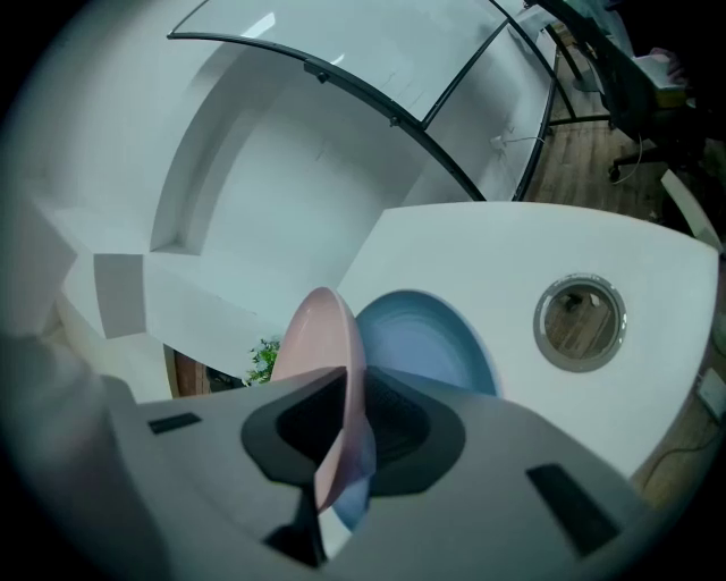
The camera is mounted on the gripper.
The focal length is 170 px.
What's the extra depth of pixel (262, 139) beyond the blue plate near (420, 346)? Round it. Tell me briefly.

It's 31 cm farther away.

From this vantage point, how far off is pixel (506, 251)? Round it. Tell me briefly.

It's roughly 14 cm from the lens.

Guess how far pixel (292, 328) is from the lens. Round it. Tell me briefly.

That's 24 cm.

